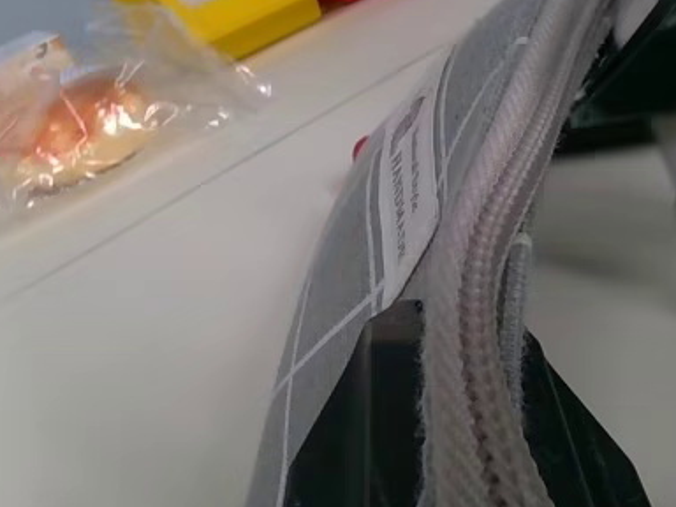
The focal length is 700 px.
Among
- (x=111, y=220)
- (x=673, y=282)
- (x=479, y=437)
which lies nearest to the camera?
(x=479, y=437)

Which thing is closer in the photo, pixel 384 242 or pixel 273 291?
pixel 384 242

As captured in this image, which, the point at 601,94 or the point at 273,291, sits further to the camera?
the point at 273,291

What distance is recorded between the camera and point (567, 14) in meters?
0.110

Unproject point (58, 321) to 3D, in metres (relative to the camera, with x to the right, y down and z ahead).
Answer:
(-0.105, 0.026, 0.266)

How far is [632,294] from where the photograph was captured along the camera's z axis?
0.171m

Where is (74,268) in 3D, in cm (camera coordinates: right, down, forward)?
(-11.2, 0.7, 30.1)

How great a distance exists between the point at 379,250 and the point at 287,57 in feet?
1.194

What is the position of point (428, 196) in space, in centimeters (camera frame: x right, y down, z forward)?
(1.4, -0.9, 10.6)

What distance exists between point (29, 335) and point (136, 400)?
83 millimetres

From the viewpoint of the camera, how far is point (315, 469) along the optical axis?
0.065 m

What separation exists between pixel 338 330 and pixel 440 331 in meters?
0.063

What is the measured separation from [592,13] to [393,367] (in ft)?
0.255

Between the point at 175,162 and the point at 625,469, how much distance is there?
0.331 meters

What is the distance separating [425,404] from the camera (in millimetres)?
65

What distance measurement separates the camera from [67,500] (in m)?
0.180

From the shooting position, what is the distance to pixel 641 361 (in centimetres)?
15.3

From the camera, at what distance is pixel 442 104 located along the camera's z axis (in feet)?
0.417

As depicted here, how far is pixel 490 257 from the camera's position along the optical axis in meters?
0.073

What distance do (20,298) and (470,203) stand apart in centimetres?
26.2

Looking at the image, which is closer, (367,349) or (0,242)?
(367,349)

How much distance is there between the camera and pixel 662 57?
0.113m

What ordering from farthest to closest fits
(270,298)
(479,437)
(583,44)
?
(270,298) → (583,44) → (479,437)
